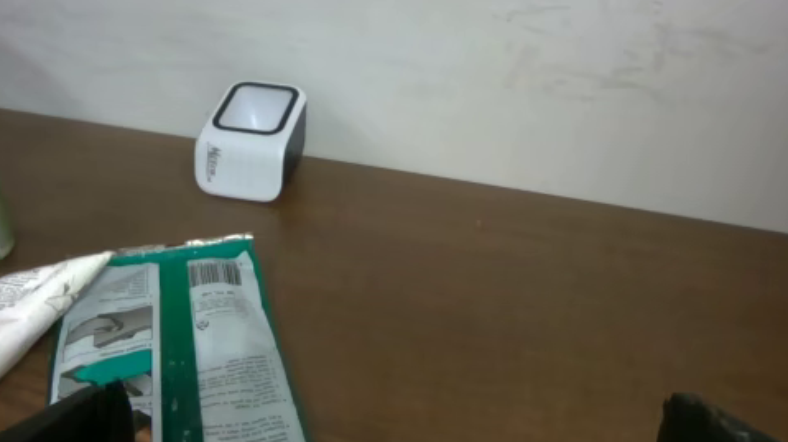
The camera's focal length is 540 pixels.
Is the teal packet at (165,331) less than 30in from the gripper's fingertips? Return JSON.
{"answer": true}
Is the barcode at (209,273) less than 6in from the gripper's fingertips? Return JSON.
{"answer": false}
